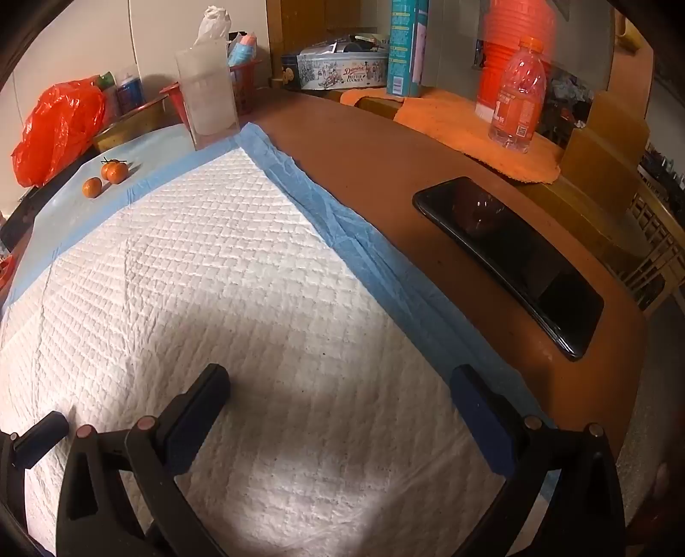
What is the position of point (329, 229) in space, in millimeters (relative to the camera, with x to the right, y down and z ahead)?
(-7, -38, 165)

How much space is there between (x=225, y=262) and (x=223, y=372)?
0.076 m

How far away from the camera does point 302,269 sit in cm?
14.8

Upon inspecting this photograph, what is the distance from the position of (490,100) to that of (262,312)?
0.480 metres

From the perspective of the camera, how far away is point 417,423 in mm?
100

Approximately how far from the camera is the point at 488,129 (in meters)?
0.302

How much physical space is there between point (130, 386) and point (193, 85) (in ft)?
1.170

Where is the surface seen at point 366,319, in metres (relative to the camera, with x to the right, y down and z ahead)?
(0.013, 0.015, 0.130)

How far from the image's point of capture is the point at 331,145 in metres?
0.248

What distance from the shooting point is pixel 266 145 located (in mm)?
238

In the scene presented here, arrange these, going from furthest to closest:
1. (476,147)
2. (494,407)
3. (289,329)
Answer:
(476,147) > (289,329) > (494,407)

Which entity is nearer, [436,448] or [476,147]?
[436,448]

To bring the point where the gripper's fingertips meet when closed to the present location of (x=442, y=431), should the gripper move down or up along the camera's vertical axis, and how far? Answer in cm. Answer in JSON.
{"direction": "down", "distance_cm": 2.5}

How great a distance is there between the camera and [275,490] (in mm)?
82

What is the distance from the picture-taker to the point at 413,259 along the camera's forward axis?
0.154 m

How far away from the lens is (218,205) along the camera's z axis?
0.191 metres

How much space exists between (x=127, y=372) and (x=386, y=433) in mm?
140

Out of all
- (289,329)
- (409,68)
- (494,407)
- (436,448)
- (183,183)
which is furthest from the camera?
(409,68)

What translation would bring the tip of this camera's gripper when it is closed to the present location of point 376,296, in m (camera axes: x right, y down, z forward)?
(0.017, -0.033, 0.007)

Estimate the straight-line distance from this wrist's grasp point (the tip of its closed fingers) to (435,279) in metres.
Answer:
0.070

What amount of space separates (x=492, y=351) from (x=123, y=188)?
41.5 cm

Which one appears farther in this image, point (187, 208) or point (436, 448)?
point (187, 208)

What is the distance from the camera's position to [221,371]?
0.099 metres

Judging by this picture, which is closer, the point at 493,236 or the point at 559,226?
the point at 493,236

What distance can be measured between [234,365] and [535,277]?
18.1cm

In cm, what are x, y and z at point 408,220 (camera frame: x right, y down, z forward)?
(4.7, -4.7, 17.4)

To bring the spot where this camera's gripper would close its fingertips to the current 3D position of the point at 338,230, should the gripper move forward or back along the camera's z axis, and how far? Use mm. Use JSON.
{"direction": "forward", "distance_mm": 35}
